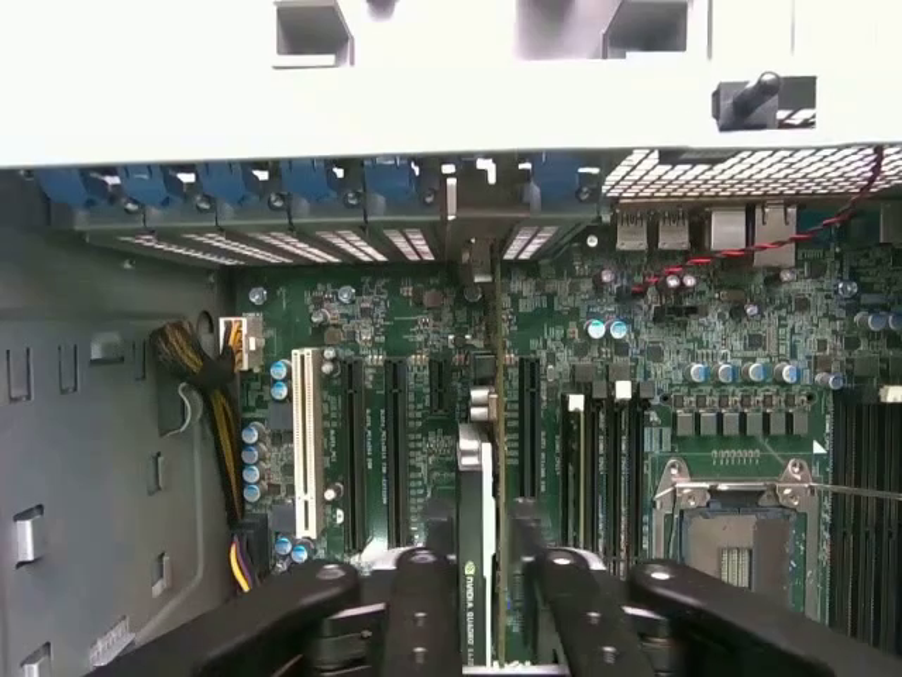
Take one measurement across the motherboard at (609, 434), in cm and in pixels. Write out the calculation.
Actual size ~ 29.5 cm
Opposite edges: (246, 465), (887, 411)
Size in pixels = sqrt((887 - 246)**2 + (465 - 411)**2) = 643 px
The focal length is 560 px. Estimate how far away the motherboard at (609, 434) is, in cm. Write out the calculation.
Distance from the camera = focal length * actual size / size in pixels = 560 * 29.5 / 643 = 25.7 cm
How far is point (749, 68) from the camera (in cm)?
10.5
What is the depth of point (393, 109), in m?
0.106
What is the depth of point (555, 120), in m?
0.105
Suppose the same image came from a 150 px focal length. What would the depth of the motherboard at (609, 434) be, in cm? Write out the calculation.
Distance from the camera = focal length * actual size / size in pixels = 150 * 29.5 / 643 = 6.9 cm
